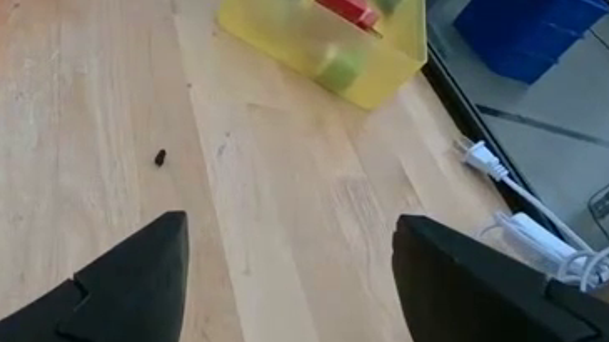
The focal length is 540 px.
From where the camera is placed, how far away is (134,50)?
0.386 meters

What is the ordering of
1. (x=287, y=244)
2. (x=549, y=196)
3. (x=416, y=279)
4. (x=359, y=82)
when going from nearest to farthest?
(x=416, y=279), (x=287, y=244), (x=359, y=82), (x=549, y=196)

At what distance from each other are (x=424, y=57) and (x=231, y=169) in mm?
210

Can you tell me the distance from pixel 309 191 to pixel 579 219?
8.325 ft

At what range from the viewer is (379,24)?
25.59 inches

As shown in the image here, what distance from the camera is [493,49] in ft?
11.033

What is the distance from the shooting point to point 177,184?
1.063 ft

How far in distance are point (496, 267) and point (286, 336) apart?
0.230 m

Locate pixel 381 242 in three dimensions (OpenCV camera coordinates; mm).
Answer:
(52, 49, 387)

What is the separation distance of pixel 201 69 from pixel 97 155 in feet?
0.445

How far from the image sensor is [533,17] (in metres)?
3.165

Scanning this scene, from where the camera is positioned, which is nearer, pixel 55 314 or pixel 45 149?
pixel 55 314

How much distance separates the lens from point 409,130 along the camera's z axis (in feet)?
1.695

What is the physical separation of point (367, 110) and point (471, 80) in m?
2.800

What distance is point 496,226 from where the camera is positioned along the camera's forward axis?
440 mm

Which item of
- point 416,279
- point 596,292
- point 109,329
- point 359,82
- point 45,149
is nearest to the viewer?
point 109,329

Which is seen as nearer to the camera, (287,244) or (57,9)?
(287,244)

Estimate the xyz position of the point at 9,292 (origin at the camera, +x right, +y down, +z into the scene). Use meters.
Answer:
(-0.132, 0.055, 0.230)

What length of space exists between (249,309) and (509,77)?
347.5 cm

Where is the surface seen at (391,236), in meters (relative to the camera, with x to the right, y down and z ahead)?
(0.060, 0.046, 0.399)

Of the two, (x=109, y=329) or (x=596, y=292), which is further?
(x=596, y=292)

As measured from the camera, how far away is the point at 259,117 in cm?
41.2

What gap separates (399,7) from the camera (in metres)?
0.644
